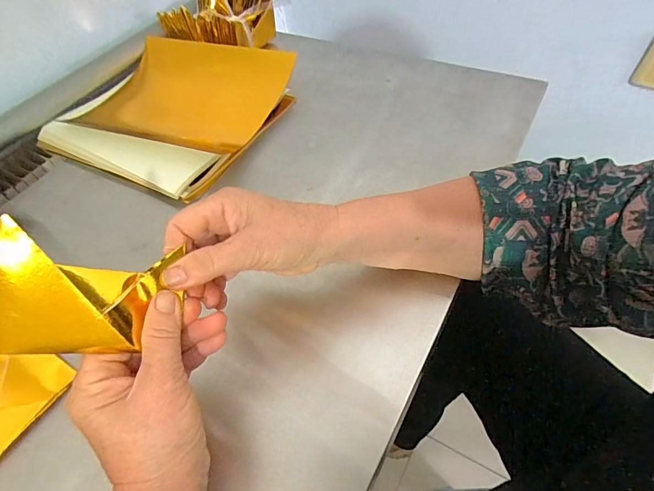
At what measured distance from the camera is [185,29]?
58.1cm

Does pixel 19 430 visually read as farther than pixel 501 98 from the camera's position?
No

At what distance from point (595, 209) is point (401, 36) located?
621 mm

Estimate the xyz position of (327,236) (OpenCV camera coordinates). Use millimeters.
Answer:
(1, -6, 284)

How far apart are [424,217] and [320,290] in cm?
13.4

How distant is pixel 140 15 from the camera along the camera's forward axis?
0.629m

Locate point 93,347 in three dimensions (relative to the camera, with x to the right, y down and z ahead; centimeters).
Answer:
(-13.9, 6.1, 23.7)

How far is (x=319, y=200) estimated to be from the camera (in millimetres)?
431

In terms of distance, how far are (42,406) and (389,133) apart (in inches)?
16.71

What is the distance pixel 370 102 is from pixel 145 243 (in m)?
0.323

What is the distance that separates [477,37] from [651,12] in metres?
0.258

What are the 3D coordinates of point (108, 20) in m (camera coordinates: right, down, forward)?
(-0.323, -0.333, 0.592)

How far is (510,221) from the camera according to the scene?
1.020 ft

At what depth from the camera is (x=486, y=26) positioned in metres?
0.714

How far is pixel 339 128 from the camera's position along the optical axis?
0.493 metres

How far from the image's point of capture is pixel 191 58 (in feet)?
1.694

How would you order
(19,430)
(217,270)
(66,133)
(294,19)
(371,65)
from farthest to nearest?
(294,19) > (371,65) > (66,133) > (19,430) > (217,270)

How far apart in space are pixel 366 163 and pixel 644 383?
404 millimetres

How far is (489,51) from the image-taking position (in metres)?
0.778

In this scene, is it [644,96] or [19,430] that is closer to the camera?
[19,430]

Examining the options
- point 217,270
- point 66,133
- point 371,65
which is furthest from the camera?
point 371,65

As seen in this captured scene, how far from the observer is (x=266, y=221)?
10.64 inches

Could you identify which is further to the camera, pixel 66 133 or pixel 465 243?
pixel 66 133
